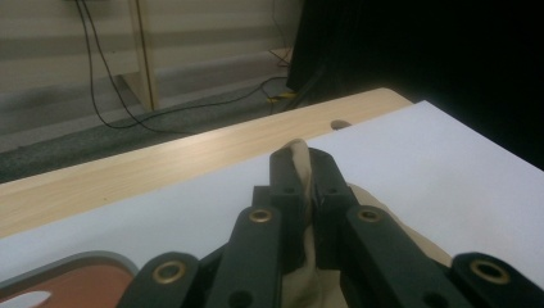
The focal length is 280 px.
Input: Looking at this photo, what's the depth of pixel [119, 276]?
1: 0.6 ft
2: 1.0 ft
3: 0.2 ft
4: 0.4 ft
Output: 1
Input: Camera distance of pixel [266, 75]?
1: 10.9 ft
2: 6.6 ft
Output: 2
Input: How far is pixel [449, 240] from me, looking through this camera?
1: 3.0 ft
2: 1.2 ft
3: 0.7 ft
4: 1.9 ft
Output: 2
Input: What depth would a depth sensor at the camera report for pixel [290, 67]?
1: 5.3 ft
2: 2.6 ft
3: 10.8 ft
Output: 1
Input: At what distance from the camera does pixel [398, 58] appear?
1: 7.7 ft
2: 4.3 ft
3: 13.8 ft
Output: 2
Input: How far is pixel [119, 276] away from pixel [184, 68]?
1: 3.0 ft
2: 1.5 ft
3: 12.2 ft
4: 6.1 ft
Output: 4
